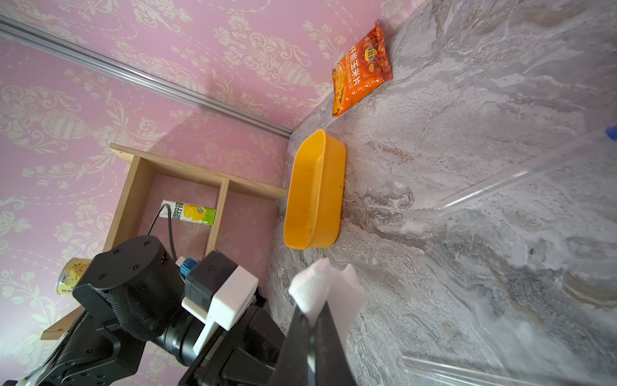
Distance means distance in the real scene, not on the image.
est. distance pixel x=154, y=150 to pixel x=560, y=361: 37in
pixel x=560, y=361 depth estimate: 6in
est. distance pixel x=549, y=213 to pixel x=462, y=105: 6in
